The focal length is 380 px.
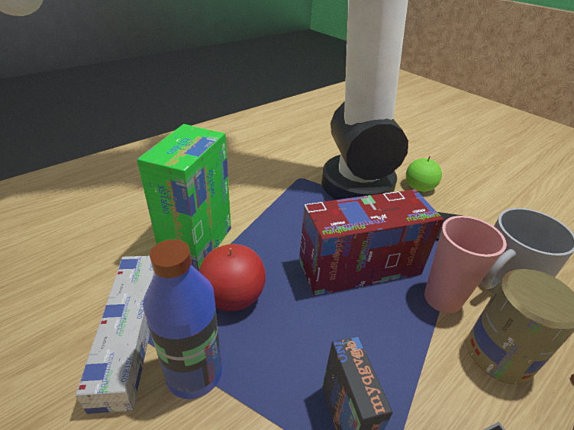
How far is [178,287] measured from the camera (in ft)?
0.97

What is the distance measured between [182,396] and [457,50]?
1.14 metres

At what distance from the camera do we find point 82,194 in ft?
2.09

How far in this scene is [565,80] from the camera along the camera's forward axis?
0.92 metres

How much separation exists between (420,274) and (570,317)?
0.644 ft

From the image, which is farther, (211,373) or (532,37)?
(532,37)

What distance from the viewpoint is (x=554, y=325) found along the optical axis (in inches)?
13.55

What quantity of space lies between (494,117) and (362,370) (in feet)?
2.94

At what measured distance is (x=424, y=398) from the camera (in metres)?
0.40

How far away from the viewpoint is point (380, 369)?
417mm

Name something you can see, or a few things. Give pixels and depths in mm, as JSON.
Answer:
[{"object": "can", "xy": [524, 325], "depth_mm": 358}, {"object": "bottle", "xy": [182, 322], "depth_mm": 304}, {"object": "box", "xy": [118, 343], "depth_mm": 384}]

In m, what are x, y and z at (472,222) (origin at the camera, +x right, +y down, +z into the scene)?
(0.223, 0.009, 0.453)

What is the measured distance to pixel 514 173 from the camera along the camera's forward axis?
760 millimetres

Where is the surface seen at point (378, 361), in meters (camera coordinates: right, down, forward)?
(0.103, 0.165, 0.424)

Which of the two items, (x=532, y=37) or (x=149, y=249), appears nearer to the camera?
(x=149, y=249)

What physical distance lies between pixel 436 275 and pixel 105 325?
1.250 ft

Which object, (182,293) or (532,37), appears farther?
(532,37)

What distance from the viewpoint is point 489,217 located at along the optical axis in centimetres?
64.2
